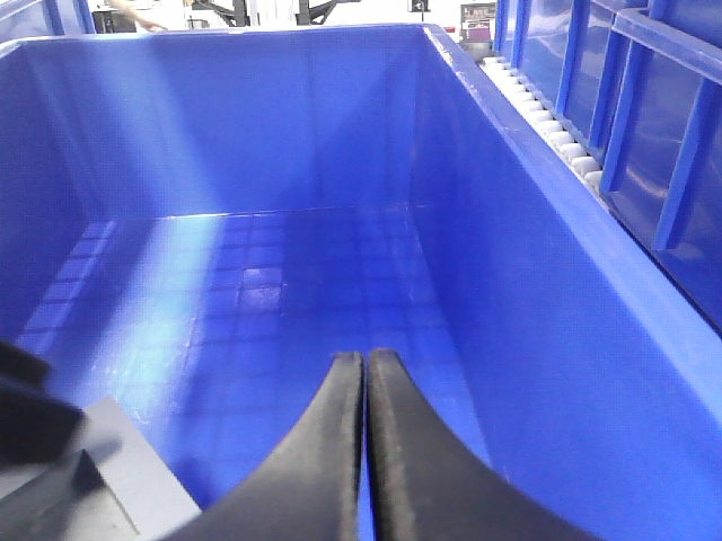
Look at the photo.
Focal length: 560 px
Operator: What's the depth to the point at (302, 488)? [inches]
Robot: Estimated at 2.7 in.
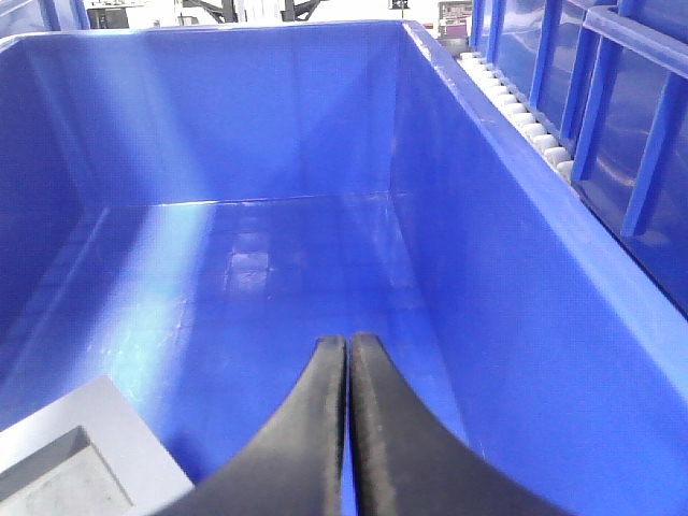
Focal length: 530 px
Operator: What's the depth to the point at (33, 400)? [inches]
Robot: Estimated at 13.8 in.
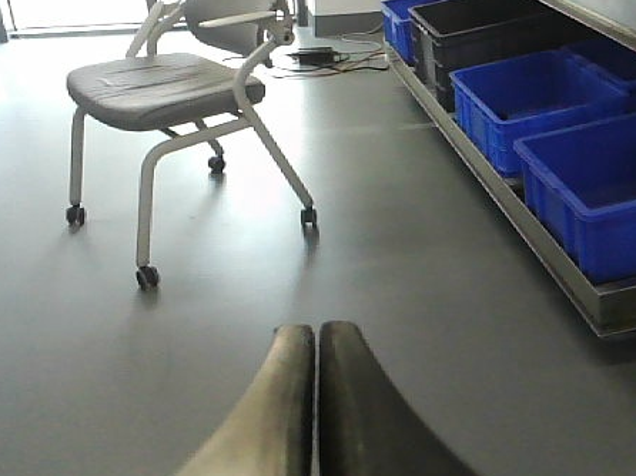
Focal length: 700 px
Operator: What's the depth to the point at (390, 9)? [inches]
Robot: Estimated at 103.7 in.
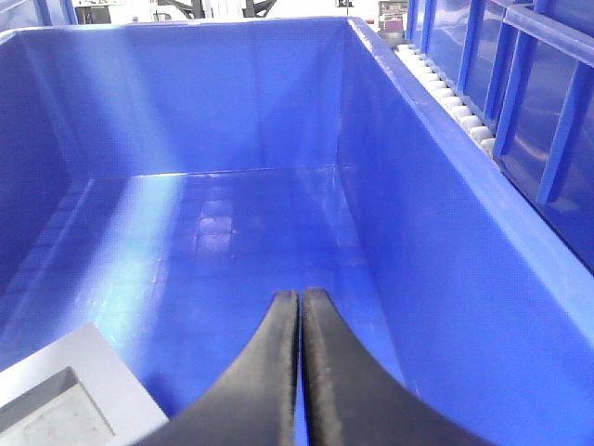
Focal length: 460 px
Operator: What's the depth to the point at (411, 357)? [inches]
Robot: Estimated at 11.9 in.
